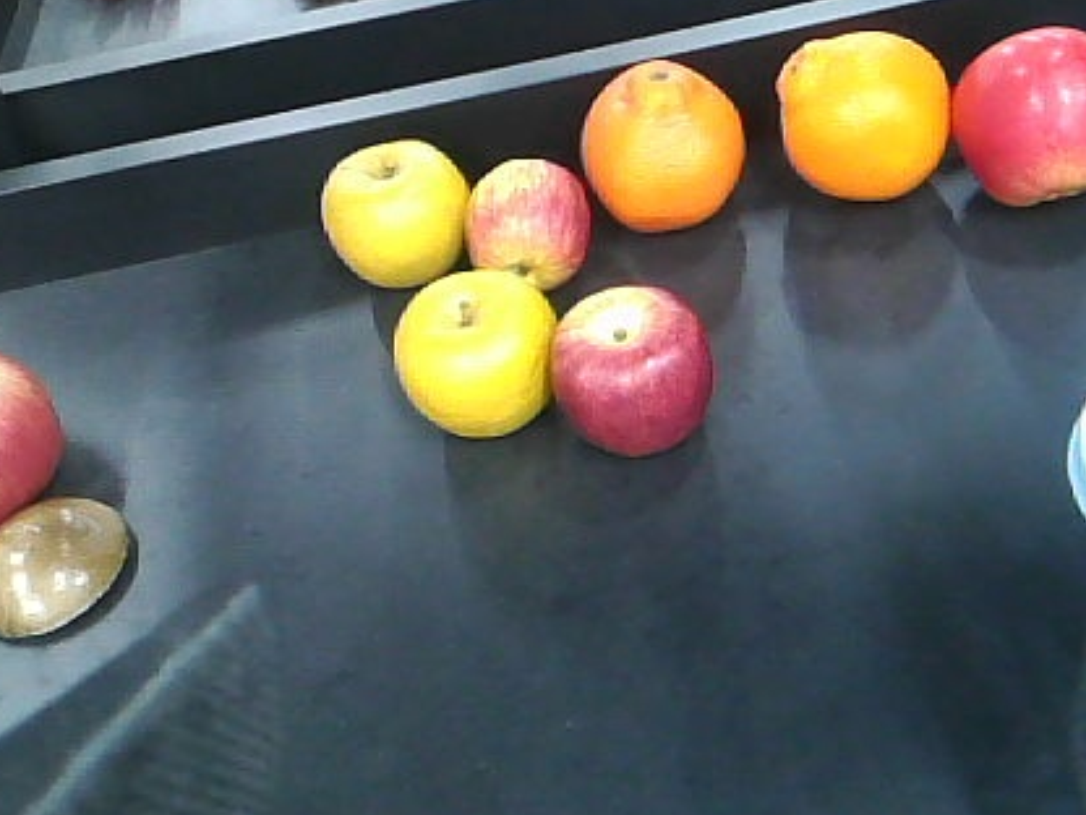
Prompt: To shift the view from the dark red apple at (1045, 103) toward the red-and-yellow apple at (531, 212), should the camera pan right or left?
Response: left

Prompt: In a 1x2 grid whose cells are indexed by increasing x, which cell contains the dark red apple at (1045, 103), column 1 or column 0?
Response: column 1

